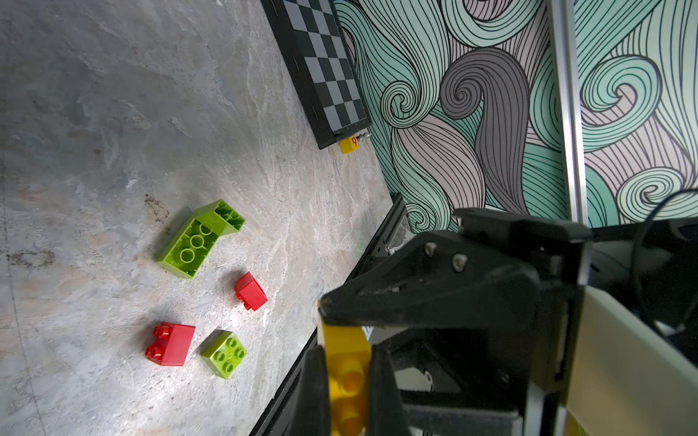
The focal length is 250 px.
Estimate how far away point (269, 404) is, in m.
0.318
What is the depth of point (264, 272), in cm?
33.6
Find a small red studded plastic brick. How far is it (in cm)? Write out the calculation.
Position in the image: (168, 351)
Opposite edges: (155, 338), (188, 349)
Size in pixels = sqrt((188 - 155)**2 + (349 - 338)**2) = 35 px
Real size ~ 3.0 cm
Distance from the camera = focal length * real size / size in pixels = 250 * 3.0 / 35 = 21.4 cm
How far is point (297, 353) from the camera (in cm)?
36.3
